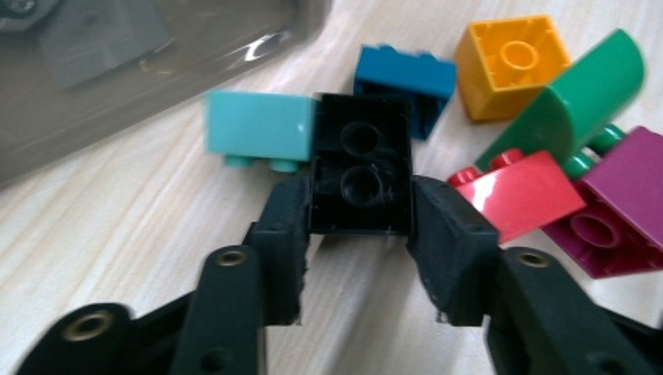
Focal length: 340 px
Approaching the red brick located at [521, 194] to sweep it over to the light turquoise brick located at [258, 127]: come at it from the left or right, in camera terms?

right

If the picture were reflected across its vertical centre line, is the red brick located at [521, 194] then to the left or right of the black two-stud brick located at [360, 157]?

left

To crop the red brick located at [521, 194] out of the photo while keeping the light turquoise brick located at [258, 127], which edge should you trim from: bottom or top?

bottom

Would pushing the light turquoise brick located at [258, 127] toward the black two-stud brick located at [360, 157] send it rightward in this image?

yes

